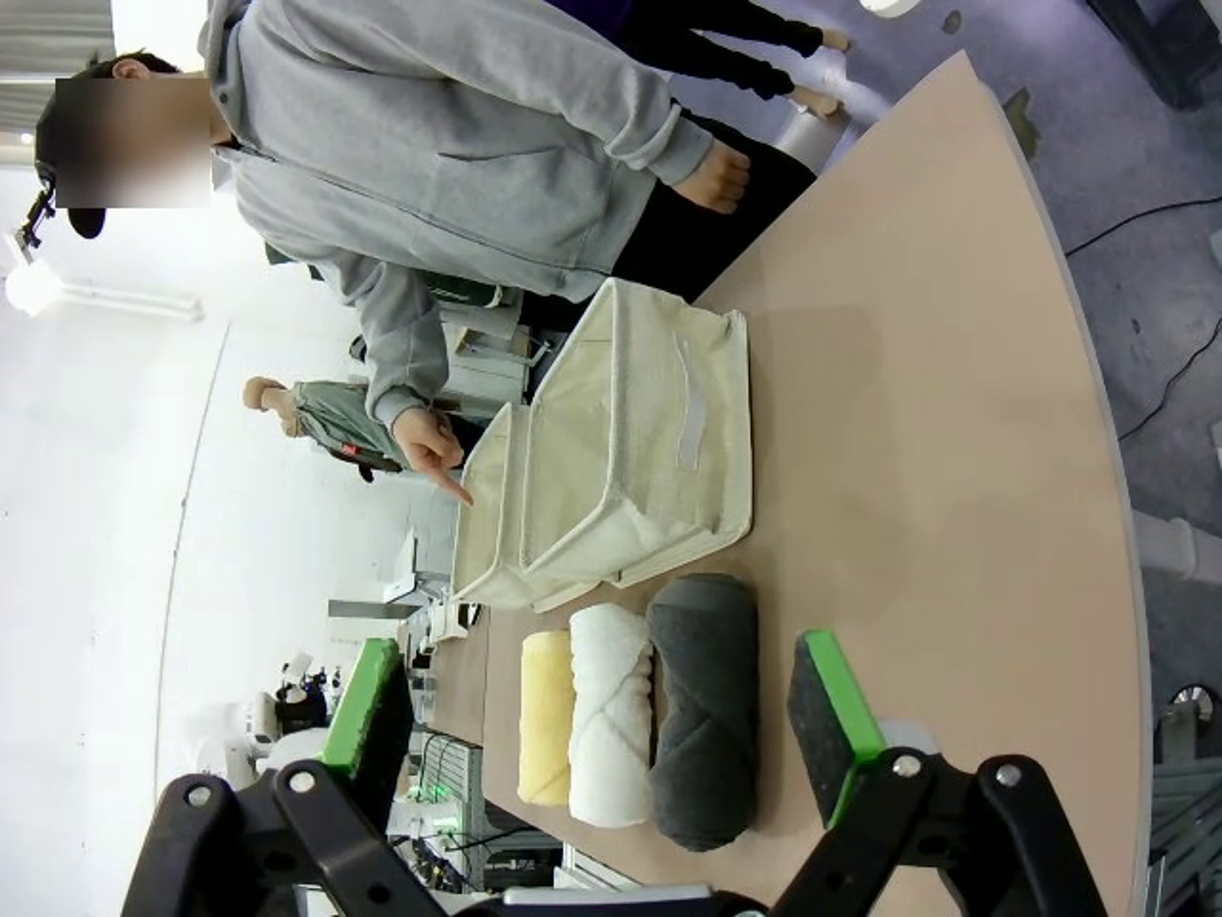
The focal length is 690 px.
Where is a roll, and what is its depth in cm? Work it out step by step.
Pixel: (613, 654)
Edge pixels: (574, 714), (652, 716)
Size in pixels = sqrt((652 - 574)^2 + (716 - 714)^2) = 78 px
True size: about 7.5 cm
Depth = focal length * true size / size in pixels = 690 * 7.5 / 78 = 66.3 cm
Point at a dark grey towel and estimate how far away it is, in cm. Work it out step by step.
Pixel: (701, 619)
Edge pixels: (669, 714), (757, 712)
Size in pixels = sqrt((757 - 669)^2 + (714 - 712)^2) = 88 px
True size: about 6.7 cm
Depth = focal length * true size / size in pixels = 690 * 6.7 / 88 = 52.5 cm
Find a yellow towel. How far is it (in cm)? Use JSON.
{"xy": [545, 726], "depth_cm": 78.4}
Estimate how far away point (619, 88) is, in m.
0.568
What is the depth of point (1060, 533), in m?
0.301
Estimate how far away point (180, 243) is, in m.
4.778
